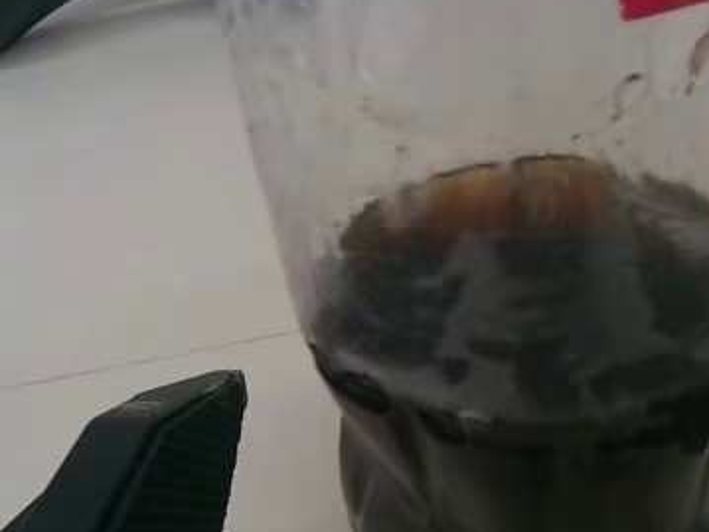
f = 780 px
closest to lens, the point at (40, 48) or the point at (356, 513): The point at (356, 513)
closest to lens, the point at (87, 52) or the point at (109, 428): The point at (109, 428)
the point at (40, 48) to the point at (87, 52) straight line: 3 centimeters
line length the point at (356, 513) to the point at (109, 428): 5 centimeters
